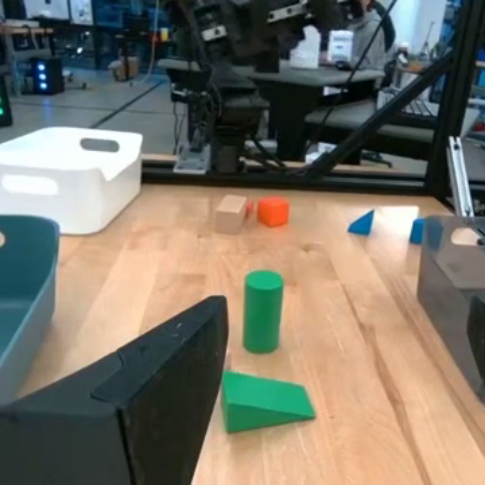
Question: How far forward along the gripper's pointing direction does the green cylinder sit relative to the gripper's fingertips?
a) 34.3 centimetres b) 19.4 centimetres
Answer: b

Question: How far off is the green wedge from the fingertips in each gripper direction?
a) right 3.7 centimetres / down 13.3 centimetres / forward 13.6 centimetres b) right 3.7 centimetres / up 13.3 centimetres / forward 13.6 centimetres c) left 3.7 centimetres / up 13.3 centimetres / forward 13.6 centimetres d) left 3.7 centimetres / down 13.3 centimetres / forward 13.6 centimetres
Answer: d

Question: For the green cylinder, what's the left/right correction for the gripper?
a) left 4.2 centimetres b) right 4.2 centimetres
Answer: a

